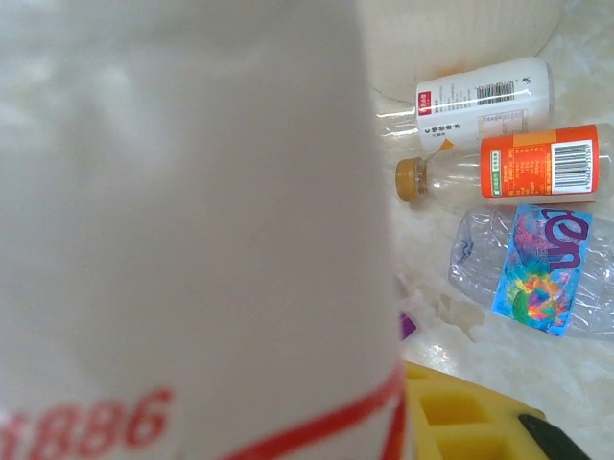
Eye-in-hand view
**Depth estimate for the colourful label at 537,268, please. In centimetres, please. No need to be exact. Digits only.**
26

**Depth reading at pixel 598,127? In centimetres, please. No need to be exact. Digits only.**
26

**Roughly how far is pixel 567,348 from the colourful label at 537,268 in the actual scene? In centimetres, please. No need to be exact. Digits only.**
7

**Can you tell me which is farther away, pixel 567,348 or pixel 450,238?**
pixel 450,238

